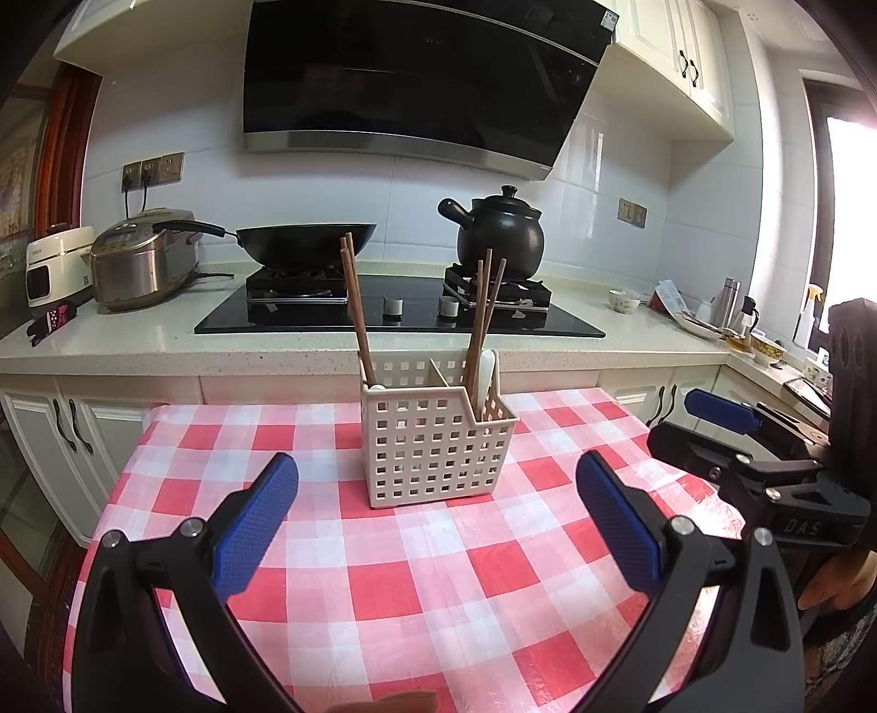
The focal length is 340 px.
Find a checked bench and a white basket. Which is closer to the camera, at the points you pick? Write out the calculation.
Checked bench: pixel (384, 593), depth ≈ 23.6 cm
White basket: pixel (436, 443), depth ≈ 30.5 cm
Comparison: 23.6 < 30.5
Answer: checked bench
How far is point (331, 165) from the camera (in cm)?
83.6
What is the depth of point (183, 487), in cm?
28.9
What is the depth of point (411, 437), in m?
0.294
